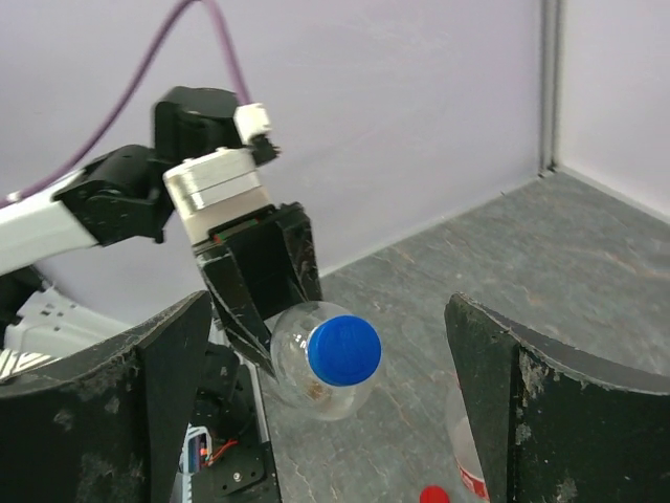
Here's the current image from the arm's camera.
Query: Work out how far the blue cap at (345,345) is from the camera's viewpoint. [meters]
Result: 0.177 meters
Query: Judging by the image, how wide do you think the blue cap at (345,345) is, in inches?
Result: 1.2 inches
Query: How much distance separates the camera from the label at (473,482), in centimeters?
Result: 38.5 centimeters
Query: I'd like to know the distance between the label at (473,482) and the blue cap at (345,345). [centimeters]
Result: 30.2 centimeters
